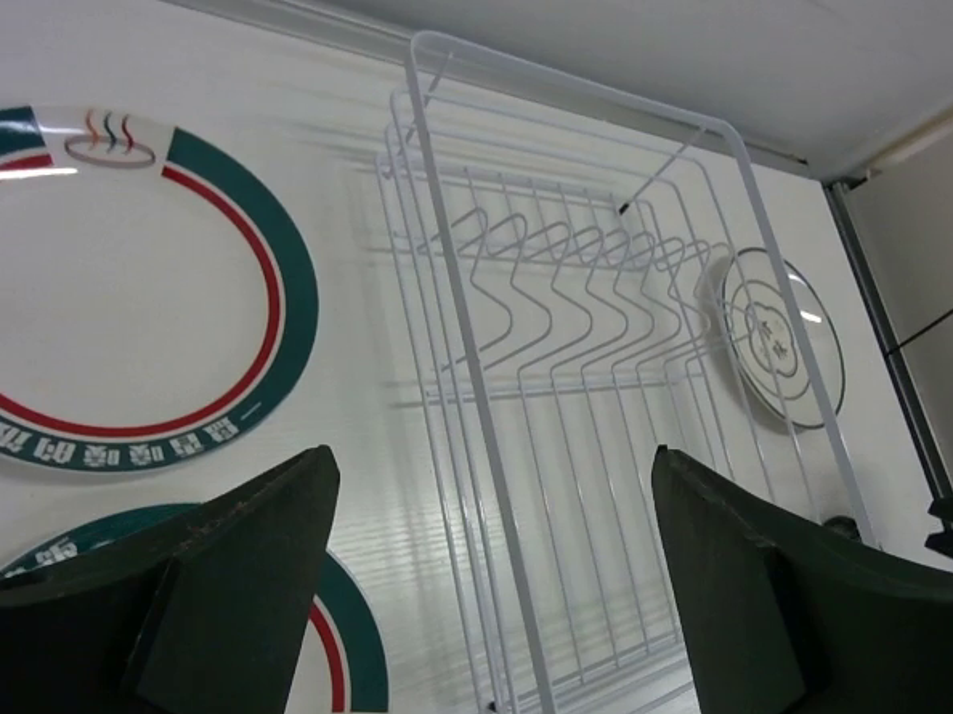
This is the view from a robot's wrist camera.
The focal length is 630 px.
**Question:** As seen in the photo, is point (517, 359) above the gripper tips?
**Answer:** Yep

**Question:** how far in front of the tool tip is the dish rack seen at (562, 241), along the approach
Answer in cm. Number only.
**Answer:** 34.0

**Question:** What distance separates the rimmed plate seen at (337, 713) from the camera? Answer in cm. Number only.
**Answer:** 31.8

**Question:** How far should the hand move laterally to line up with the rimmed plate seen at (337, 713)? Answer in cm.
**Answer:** left: 8.6

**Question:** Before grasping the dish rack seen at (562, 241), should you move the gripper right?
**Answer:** Yep

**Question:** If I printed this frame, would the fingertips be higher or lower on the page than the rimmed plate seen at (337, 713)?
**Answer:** Higher

